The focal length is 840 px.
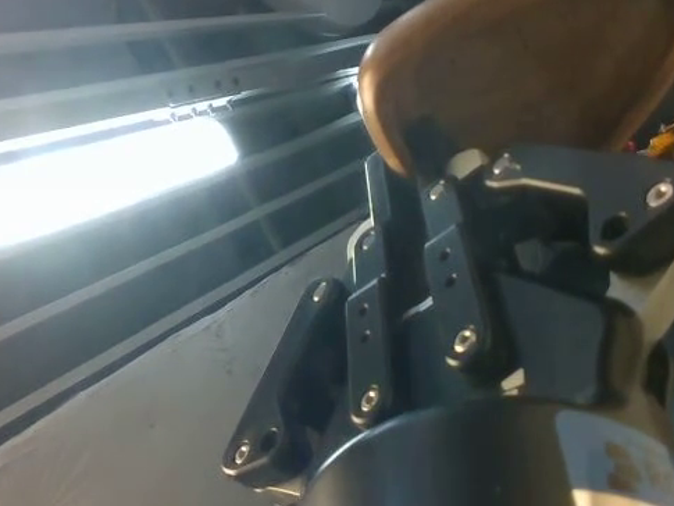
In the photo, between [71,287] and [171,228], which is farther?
[171,228]

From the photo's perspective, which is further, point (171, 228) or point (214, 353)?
point (171, 228)

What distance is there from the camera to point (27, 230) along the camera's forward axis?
1953 mm

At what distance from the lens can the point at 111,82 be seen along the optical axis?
232.9 cm

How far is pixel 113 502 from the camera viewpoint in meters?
1.777

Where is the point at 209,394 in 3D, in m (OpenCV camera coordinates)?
(-0.327, 0.361, 2.141)

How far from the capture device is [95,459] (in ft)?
5.904

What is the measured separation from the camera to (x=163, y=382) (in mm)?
2037

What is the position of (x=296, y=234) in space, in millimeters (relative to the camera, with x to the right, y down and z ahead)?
(-138, -65, 2893)

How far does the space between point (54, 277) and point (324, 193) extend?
4.123ft

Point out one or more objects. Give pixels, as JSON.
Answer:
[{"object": "cup", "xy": [537, 50]}]

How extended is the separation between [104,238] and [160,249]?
188 millimetres

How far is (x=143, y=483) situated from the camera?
186.4 centimetres

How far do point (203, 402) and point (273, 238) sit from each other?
80.1 centimetres

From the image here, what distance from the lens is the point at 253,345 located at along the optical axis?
7.781 feet

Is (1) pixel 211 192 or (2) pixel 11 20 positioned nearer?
(2) pixel 11 20

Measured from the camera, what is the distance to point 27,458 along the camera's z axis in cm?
168.4
